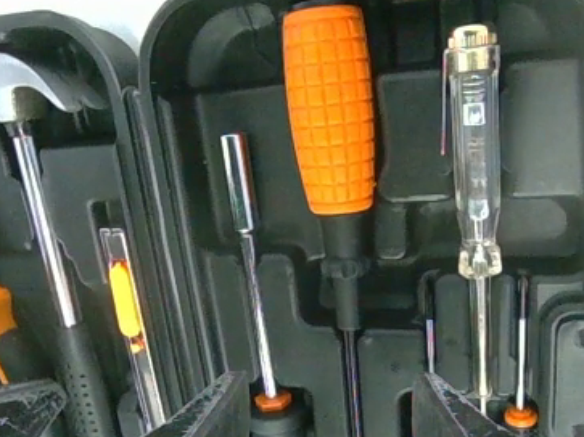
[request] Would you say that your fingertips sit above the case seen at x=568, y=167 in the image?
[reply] no
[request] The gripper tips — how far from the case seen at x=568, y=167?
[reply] approximately 9.8 centimeters
